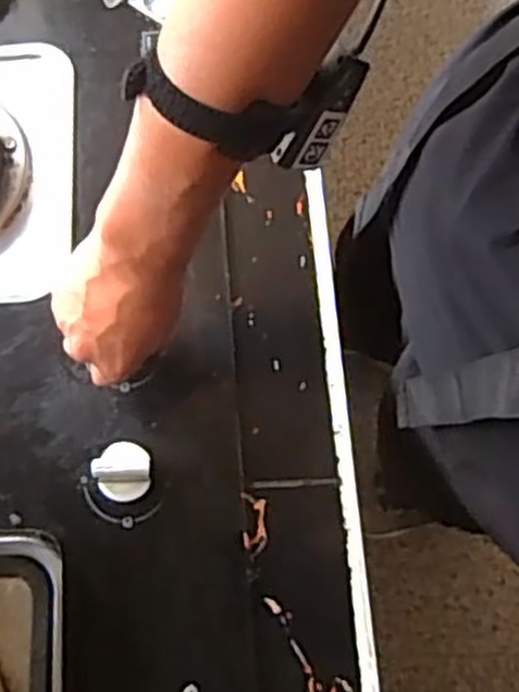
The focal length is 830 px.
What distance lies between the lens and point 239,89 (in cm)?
36.0

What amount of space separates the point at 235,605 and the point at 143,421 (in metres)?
0.133

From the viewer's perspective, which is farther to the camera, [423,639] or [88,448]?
[423,639]

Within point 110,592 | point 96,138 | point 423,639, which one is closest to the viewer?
point 110,592

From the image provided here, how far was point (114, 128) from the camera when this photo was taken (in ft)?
2.114

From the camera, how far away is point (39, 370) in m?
0.592

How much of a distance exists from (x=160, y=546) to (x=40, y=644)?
96 millimetres

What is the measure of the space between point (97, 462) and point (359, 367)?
83.2cm

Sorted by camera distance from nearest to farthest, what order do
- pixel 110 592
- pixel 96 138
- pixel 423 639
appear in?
1. pixel 110 592
2. pixel 96 138
3. pixel 423 639

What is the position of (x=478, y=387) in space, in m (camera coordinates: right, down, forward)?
(0.110, 0.019, 0.443)

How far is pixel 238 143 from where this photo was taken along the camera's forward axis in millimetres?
391

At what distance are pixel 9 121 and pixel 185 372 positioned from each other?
257 millimetres

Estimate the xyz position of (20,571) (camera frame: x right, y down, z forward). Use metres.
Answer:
(-0.159, 0.147, 0.553)

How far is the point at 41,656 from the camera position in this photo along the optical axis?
538 mm

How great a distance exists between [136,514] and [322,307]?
196 millimetres

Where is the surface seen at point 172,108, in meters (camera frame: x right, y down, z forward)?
(-0.041, -0.112, 0.378)

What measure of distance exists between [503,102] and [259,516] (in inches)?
12.24

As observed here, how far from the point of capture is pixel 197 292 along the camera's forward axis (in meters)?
0.602

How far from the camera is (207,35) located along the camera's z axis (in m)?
0.345

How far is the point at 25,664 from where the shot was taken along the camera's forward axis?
1.765 ft

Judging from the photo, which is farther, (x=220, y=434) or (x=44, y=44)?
(x=44, y=44)

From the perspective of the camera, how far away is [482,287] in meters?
0.399

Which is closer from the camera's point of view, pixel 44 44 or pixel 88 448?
pixel 88 448
